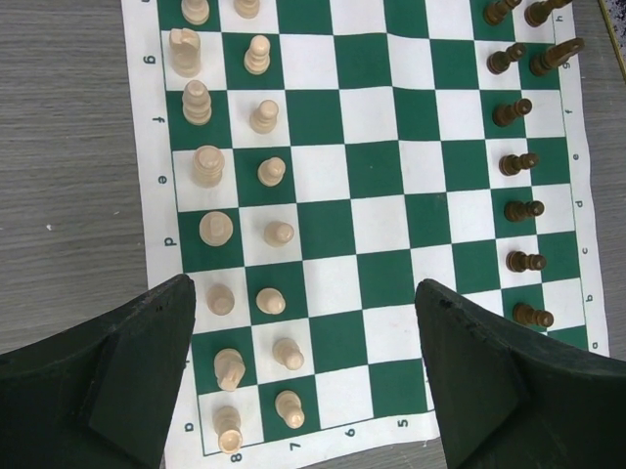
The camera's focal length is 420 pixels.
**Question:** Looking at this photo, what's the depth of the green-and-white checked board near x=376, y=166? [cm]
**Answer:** 28.8 cm

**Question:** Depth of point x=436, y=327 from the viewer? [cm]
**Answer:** 12.3 cm

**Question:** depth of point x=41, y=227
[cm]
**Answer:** 23.6 cm

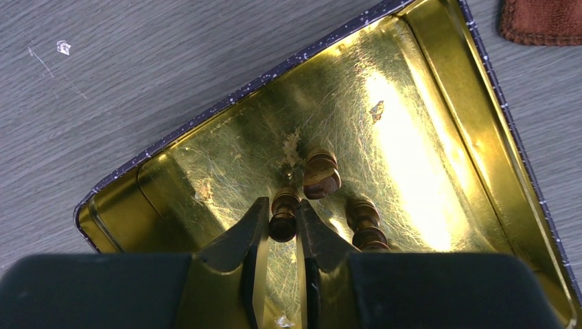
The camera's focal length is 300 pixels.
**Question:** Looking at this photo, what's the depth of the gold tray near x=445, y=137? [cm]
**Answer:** 15.3 cm

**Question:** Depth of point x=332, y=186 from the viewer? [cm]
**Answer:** 12.8 cm

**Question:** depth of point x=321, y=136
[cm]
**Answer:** 15.8 cm

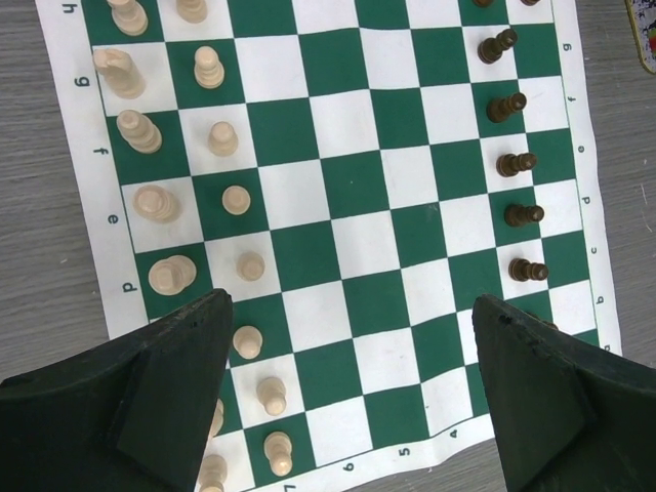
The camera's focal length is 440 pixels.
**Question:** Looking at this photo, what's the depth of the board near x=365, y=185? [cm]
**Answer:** 27.3 cm

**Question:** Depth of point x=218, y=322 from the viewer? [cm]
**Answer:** 13.7 cm

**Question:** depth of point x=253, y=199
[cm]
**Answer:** 25.9 cm

